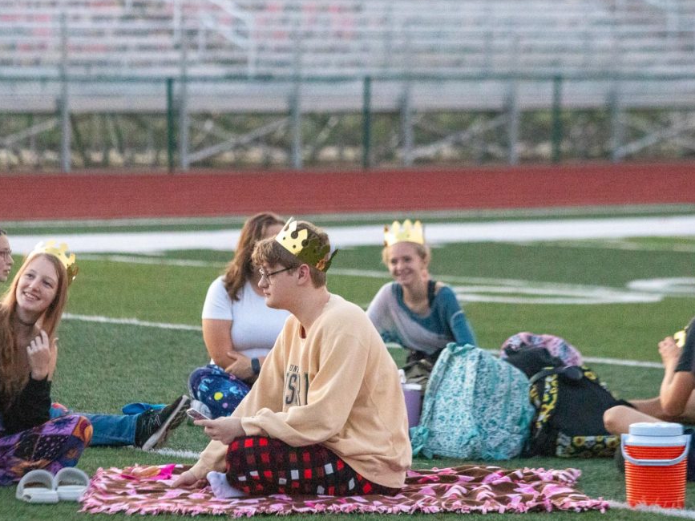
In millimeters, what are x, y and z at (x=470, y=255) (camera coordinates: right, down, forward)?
(1348, -57, 31615)

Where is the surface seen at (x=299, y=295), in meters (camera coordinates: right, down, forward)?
(-0.18, 0.13, 10.75)

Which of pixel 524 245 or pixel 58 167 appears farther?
pixel 58 167

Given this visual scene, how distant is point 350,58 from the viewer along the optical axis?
53.1 metres

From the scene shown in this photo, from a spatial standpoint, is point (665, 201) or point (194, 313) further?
point (665, 201)

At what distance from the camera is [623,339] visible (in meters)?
19.9

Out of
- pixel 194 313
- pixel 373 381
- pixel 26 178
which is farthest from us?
pixel 26 178

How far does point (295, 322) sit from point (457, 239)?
24619 millimetres

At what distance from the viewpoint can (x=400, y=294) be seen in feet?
49.1

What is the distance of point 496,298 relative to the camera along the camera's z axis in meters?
24.2

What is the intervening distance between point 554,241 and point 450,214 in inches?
388

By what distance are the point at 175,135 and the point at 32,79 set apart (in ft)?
14.7

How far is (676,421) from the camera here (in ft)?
45.2

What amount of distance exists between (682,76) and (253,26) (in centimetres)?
825

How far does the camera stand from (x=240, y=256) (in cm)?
1418

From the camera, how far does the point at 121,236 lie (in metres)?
35.2

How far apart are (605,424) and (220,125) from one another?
36.8 metres

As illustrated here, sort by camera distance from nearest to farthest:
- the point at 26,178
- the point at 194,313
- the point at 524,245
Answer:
1. the point at 194,313
2. the point at 524,245
3. the point at 26,178

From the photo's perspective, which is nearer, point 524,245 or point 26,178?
point 524,245

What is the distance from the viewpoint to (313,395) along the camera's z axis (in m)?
10.6

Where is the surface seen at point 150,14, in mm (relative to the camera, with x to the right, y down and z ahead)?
(-3545, -4431, 51980)

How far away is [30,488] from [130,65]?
126 feet

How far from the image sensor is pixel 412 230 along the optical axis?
14757mm
